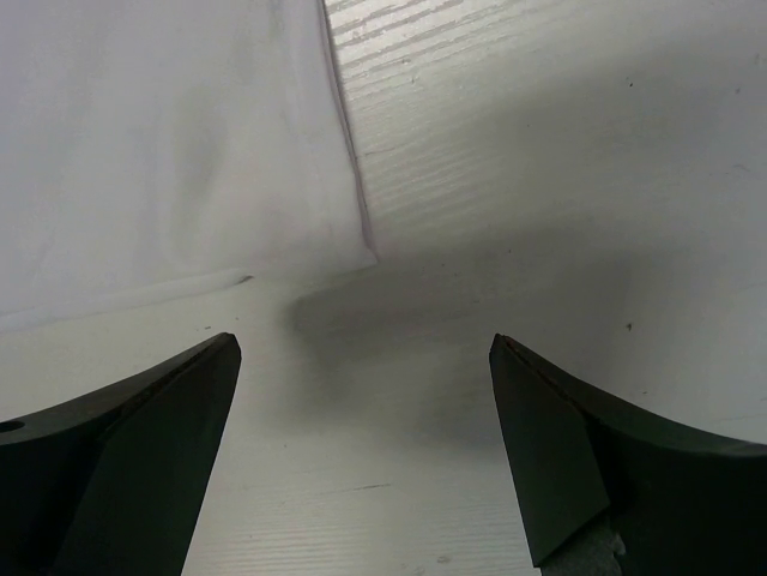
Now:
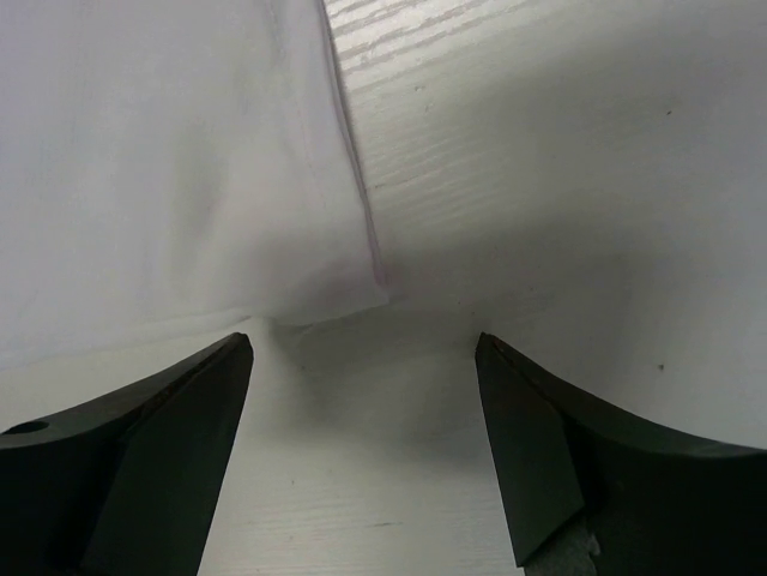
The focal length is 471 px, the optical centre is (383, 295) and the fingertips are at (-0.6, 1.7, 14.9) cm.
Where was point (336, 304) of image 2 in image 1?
[329, 267]
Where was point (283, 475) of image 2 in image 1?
[276, 441]
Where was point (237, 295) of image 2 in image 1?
[236, 256]
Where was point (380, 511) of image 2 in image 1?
[371, 473]
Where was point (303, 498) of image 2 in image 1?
[296, 463]
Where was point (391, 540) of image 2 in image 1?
[381, 503]
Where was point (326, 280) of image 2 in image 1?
[320, 245]
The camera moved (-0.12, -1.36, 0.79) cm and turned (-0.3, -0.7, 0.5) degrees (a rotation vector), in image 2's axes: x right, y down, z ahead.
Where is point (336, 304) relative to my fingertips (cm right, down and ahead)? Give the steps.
Match in image 1: (329, 267)
Lens distortion: small
With the camera's turn undone = (329, 267) rotated by (0.3, 0.7, -0.5) degrees = (335, 265)
Shift in y = 265 - 304 = -39 px
Pixels from centre = 265 - 295 = -30 px
Depth = (focal length * move down - pixels from centre * move ahead) / shift = (471 * (-1.36) - (-30) * 0.79) / (-39) = (-640.56 - (-23.7)) / (-39) = -616.86 / (-39) = 15.8 cm
Right of the camera = (x - centre x) * depth / focal length = (336 - 383) * 15.8 / 471 = -1.6 cm
Down from the camera = (y - centre y) * depth / focal length = (304 - 295) * 15.8 / 471 = 0.3 cm
From the fingertips = (right, down, depth) - fingertips = (-1.6, 0.3, 15.8) - (-0.6, 1.7, 14.9) = (-1.0, -1.4, 0.9) cm
Is that point where the fingertips would close? no
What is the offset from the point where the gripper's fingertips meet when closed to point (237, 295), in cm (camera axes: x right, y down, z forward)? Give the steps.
Match in image 1: (236, 256)
Lens distortion: small
With the camera's turn undone = (236, 256) rotated by (0.3, 0.7, -0.5) degrees = (242, 255)
Shift in y = 255 - 295 = -40 px
Pixels from centre = 255 - 295 = -40 px
Depth = (focal length * move down - pixels from centre * move ahead) / shift = (471 * (-1.36) - (-40) * 0.79) / (-40) = (-640.56 - (-31.6)) / (-40) = -608.96 / (-40) = 15.2 cm
Right of the camera = (x - centre x) * depth / focal length = (237 - 383) * 15.2 / 471 = -4.7 cm
Down from the camera = (y - centre y) * depth / focal length = (295 - 295) * 15.2 / 471 = 0.0 cm
From the fingertips = (right, down, depth) - fingertips = (-4.7, 0.0, 15.2) - (-0.6, 1.7, 14.9) = (-4.1, -1.7, 0.3) cm
Is that point where the fingertips would close? maybe
